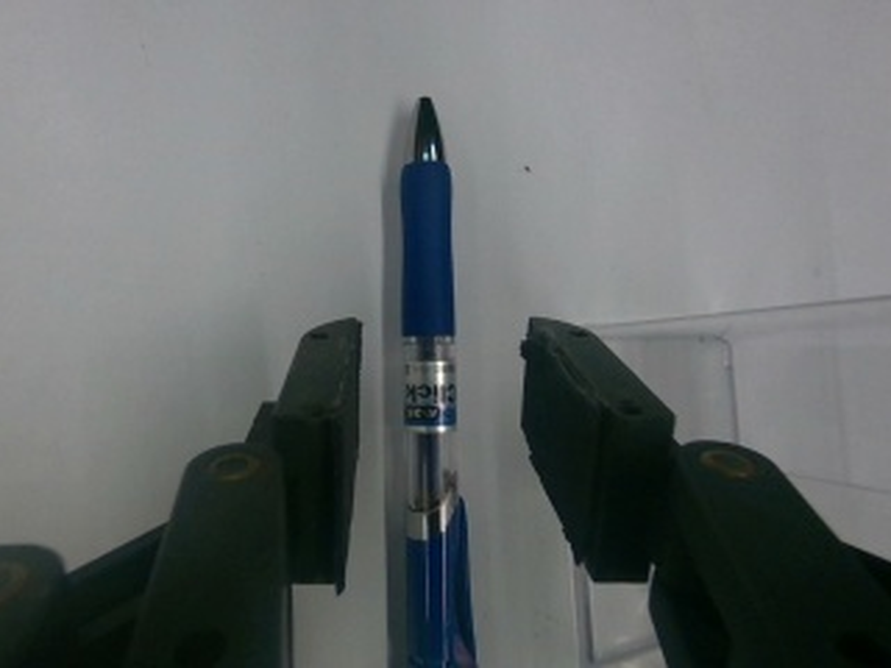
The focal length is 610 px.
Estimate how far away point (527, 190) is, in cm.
15.1
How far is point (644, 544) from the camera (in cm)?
7.2
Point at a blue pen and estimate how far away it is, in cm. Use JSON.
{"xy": [441, 633], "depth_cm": 12.4}
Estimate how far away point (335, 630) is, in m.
0.13
